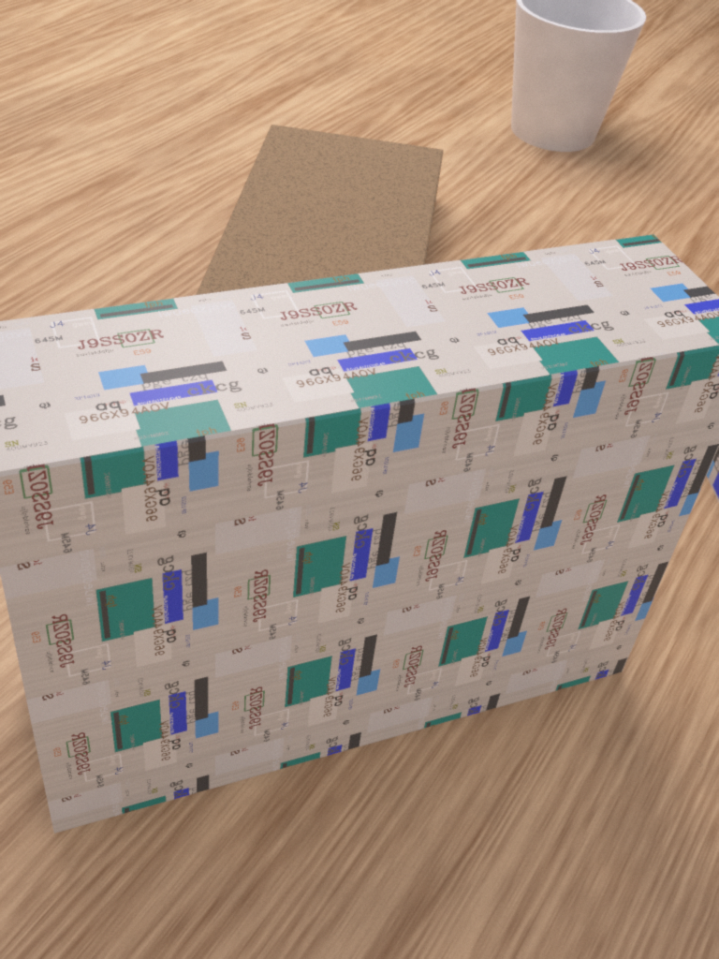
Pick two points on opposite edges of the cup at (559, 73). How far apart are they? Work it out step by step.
Real size ≈ 6.8 cm
Edges: (513, 72), (620, 76)
Size in the image = √((620 - 513)² + (76 - 72)²) = 107 px
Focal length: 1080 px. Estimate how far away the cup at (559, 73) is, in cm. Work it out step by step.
Distance = focal length × real size / size in the image = 1080 × 6.8 / 107 = 68.6 cm
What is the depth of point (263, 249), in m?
0.533
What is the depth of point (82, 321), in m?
0.275
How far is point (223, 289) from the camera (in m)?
0.504
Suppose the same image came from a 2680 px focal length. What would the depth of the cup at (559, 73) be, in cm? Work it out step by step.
Distance = focal length × real size / size in the image = 2680 × 6.8 / 107 = 170.3 cm
